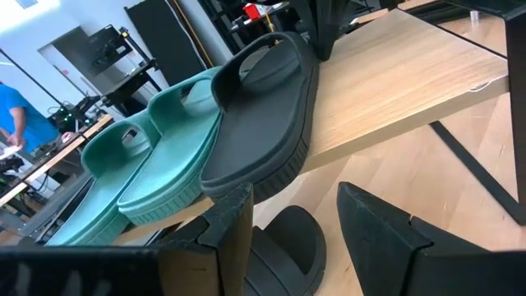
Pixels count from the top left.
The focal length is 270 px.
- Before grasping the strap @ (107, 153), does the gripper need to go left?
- Yes
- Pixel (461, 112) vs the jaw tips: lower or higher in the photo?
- Higher
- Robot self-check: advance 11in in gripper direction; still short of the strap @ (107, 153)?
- No
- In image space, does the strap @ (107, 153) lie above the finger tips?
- Yes
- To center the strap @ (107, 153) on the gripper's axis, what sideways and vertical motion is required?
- Left by 8.1in; down by 2.3in
